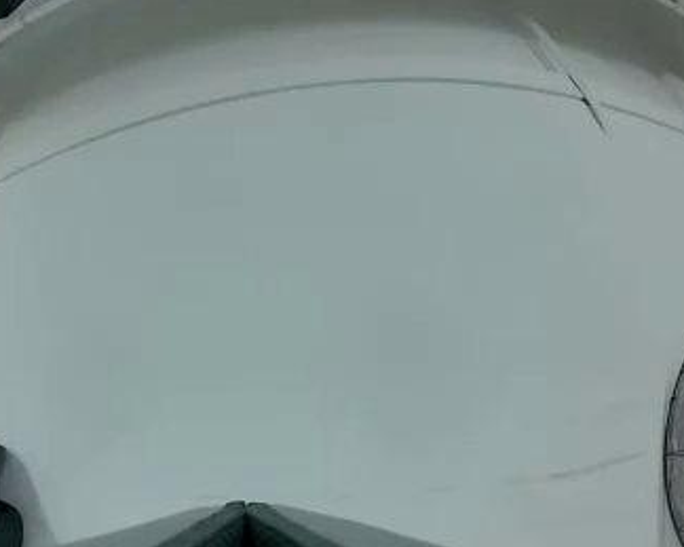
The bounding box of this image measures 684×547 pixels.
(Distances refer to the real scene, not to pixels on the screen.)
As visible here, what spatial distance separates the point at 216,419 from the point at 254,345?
17.7cm

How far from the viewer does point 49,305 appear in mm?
641

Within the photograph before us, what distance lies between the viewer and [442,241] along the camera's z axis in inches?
30.39

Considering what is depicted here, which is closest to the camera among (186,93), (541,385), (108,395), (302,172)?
(108,395)

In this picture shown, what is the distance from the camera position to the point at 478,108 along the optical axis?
985mm

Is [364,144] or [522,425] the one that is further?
[364,144]

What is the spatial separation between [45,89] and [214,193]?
1.31 meters

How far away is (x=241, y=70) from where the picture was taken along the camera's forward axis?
40.42 inches

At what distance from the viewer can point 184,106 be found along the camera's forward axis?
947 mm

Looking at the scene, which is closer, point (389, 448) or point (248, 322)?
point (389, 448)

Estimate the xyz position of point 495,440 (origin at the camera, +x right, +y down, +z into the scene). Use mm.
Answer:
(331, 317, 598)

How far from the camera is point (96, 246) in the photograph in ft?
2.37

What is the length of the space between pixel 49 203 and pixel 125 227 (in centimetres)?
37.7

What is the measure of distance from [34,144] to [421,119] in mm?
1405

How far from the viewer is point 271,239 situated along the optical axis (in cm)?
74.4

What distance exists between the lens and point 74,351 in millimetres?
594

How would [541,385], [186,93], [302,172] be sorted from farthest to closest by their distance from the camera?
1. [186,93]
2. [302,172]
3. [541,385]

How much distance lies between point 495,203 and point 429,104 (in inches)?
14.45

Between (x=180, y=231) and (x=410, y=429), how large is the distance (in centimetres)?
70.1

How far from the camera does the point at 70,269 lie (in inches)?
27.14

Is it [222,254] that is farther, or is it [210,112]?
[210,112]

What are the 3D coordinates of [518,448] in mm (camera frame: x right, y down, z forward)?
(388, 334, 595)

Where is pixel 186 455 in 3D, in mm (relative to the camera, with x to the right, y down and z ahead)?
(-308, 369, 527)
